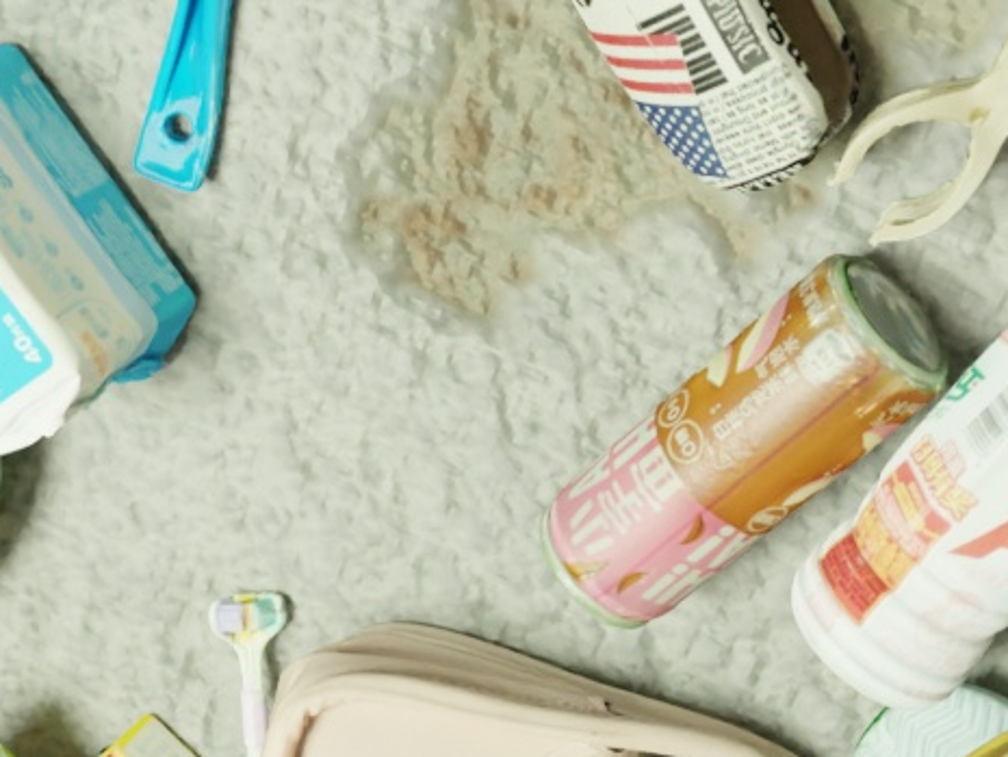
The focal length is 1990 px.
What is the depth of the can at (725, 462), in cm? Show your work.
Edges: (575, 593), (918, 297)
True size ≈ 15.2 cm
Size in pixels = sqrt((918 - 575)^2 + (593 - 297)^2) = 453 px
Depth = focal length * true size / size in pixels = 1990 * 15.2 / 453 = 66.8 cm
